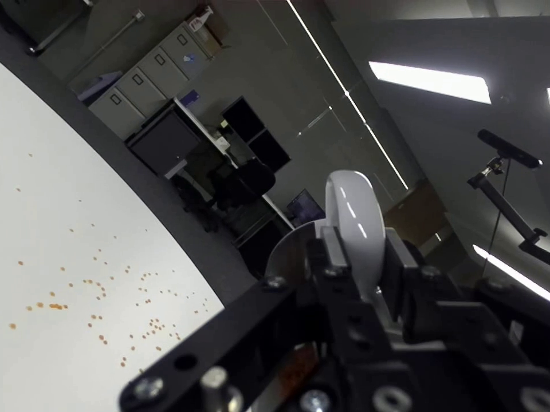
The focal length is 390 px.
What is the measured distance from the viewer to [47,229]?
0.419 metres

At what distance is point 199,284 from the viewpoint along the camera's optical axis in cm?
67.7

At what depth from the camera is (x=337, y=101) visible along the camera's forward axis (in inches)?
202.76

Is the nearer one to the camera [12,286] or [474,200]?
[12,286]

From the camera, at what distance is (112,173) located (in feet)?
2.339

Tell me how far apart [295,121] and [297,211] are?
119.7 centimetres

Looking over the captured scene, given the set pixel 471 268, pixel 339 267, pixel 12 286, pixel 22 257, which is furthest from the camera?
pixel 471 268

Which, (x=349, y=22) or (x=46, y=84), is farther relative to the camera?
(x=349, y=22)

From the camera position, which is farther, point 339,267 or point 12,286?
point 12,286

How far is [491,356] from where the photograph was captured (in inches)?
3.23

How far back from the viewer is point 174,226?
3.487 metres

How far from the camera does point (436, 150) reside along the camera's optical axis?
490.5cm

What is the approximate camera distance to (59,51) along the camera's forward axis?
389.8cm

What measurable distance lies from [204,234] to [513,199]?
3278mm

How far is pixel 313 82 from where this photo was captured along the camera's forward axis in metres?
4.979

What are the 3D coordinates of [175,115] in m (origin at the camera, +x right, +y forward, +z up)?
(-1.026, 4.076, 0.941)

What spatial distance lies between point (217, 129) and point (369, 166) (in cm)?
225.0

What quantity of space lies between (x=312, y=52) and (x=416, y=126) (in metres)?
1.598

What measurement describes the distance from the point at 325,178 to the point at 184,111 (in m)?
2.196

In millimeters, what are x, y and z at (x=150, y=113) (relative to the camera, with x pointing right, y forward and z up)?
(-1294, 4105, 965)

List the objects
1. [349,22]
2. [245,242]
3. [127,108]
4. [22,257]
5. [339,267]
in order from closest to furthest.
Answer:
[339,267], [22,257], [127,108], [349,22], [245,242]

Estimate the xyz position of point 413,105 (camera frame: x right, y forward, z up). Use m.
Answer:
(1.625, 4.570, 1.187)

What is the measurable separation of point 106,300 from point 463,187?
522.6 cm
